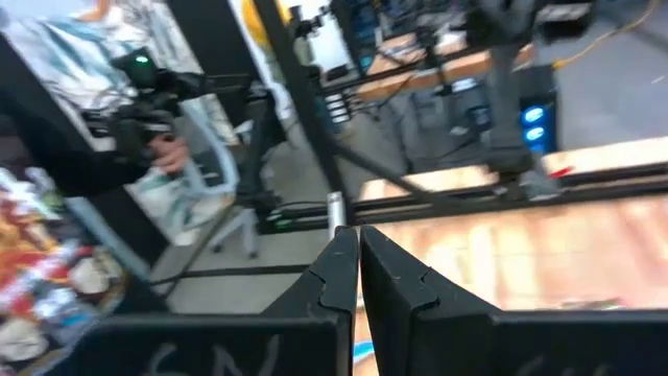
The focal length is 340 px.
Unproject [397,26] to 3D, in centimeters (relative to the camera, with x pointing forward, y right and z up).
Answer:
(237.1, 45.5, 110.5)

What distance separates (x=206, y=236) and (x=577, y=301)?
2.636m

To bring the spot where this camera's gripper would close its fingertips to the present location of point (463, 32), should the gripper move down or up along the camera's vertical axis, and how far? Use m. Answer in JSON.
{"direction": "up", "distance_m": 0.191}

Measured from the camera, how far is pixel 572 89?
2.654m

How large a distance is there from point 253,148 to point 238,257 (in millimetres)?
1650

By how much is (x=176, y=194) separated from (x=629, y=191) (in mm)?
2768

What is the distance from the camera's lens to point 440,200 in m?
0.742

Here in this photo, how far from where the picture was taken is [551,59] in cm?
318.0

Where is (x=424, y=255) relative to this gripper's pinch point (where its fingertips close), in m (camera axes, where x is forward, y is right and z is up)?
(0.572, 0.174, -0.123)

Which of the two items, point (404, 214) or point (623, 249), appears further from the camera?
point (404, 214)

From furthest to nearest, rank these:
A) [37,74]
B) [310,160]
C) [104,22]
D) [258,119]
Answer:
[310,160] > [104,22] > [37,74] > [258,119]

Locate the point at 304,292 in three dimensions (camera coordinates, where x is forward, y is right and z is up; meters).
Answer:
(0.064, -0.005, -0.020)

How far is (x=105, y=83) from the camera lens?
2318mm

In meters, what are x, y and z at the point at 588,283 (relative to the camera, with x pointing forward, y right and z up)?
(0.520, 0.395, -0.153)

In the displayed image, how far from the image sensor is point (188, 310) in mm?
2061

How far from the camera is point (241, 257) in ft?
7.633

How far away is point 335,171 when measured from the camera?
2.492 feet

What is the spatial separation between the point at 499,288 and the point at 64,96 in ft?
8.466

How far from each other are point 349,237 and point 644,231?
0.696 m

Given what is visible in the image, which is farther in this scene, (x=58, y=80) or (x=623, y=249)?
(x=58, y=80)

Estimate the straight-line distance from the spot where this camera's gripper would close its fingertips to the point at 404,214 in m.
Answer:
0.699

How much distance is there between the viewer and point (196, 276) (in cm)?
233.1

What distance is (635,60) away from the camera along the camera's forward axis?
2690mm

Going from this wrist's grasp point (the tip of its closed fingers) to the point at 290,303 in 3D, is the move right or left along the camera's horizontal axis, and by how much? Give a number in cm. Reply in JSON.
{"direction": "left", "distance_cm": 1.8}

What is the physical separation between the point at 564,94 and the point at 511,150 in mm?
2570

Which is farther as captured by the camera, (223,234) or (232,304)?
(223,234)

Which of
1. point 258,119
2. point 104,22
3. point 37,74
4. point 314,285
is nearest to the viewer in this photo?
point 314,285
